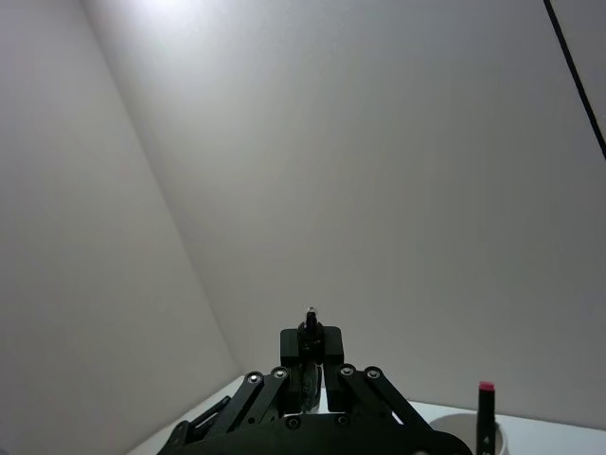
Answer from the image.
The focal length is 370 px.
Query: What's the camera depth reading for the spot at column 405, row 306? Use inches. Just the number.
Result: 22
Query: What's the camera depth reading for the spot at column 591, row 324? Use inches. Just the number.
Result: 16
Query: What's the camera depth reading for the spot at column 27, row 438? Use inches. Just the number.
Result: 26
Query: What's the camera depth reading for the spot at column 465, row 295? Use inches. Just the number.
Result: 19
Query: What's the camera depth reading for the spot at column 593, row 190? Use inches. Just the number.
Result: 14
